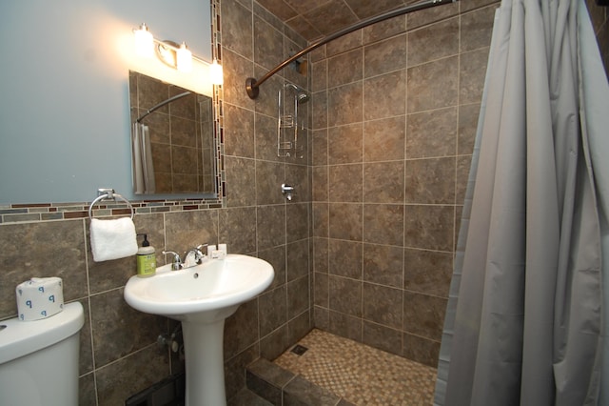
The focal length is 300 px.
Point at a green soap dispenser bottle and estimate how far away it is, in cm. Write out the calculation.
Pixel: (146, 259)
Edge pixels: (146, 234), (146, 276)
Apparent size = 276 - 234 = 42 px
True size ≈ 16.3 cm
Distance = focal length * true size / apparent size = 300 * 16.3 / 42 = 116.4 cm
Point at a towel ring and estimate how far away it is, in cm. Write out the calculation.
Pixel: (108, 197)
Edge pixels: (93, 200), (130, 202)
Apparent size = sqrt((130 - 93)^2 + (202 - 200)^2) = 37 px
True size ≈ 13.8 cm
Distance = focal length * true size / apparent size = 300 * 13.8 / 37 = 111.9 cm
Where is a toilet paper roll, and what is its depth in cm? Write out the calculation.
Pixel: (39, 298)
Edge pixels: (17, 310), (62, 286)
Apparent size = sqrt((62 - 17)^2 + (310 - 286)^2) = 51 px
True size ≈ 15.5 cm
Distance = focal length * true size / apparent size = 300 * 15.5 / 51 = 91.2 cm
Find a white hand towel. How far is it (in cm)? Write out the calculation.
Pixel: (112, 238)
Edge pixels: (91, 242), (135, 234)
Apparent size = sqrt((135 - 91)^2 + (242 - 234)^2) = 45 px
True size ≈ 15.6 cm
Distance = focal length * true size / apparent size = 300 * 15.6 / 45 = 104.0 cm
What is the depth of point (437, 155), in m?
1.72
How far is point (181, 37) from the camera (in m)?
1.35
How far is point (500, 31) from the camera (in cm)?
93.8
